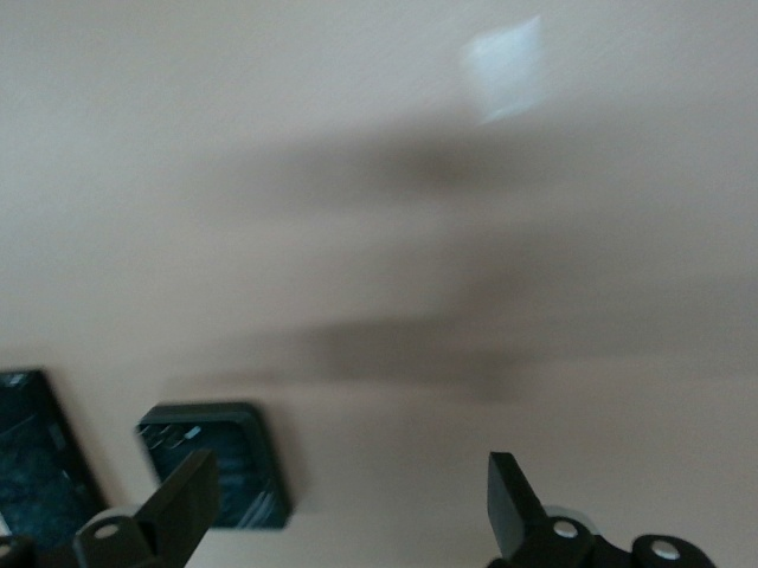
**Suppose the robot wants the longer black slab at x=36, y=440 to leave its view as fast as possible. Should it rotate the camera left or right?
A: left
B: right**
B

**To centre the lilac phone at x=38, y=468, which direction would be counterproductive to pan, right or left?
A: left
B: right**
B

